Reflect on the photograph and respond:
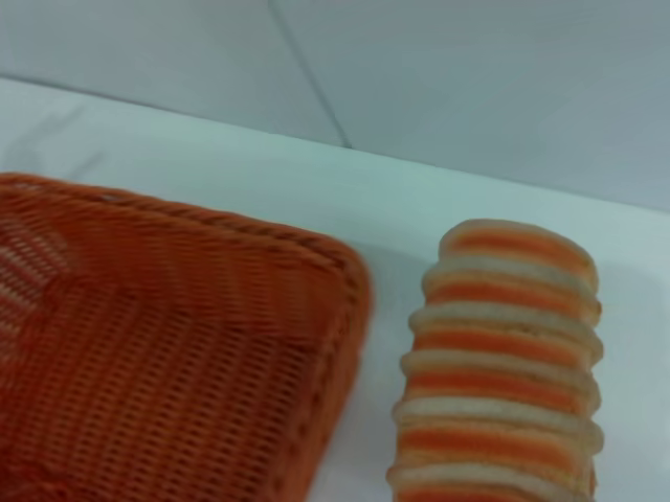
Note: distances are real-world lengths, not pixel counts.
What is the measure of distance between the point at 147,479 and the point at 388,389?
6.75 inches

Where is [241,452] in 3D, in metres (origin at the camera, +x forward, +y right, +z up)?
(0.417, -0.066, -0.131)

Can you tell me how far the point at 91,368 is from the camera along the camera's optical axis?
47.6cm

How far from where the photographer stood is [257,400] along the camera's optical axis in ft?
1.413

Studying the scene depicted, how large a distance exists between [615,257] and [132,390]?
34.2 centimetres

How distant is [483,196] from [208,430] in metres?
0.250

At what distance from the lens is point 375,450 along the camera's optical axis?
393 mm

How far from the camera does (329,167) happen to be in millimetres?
498

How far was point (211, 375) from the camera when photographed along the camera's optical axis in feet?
1.465

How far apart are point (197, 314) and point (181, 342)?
0.023 meters

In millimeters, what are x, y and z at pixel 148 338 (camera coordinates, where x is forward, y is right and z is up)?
(475, -145, -64)

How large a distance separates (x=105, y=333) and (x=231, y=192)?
14.6 cm

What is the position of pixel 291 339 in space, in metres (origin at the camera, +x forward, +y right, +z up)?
(0.442, -0.035, -0.061)

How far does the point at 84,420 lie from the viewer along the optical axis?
45.7 centimetres

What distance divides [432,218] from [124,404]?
25.8 cm

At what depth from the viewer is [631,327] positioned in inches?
15.24

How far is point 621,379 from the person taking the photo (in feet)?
1.233

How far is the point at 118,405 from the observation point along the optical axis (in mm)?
456
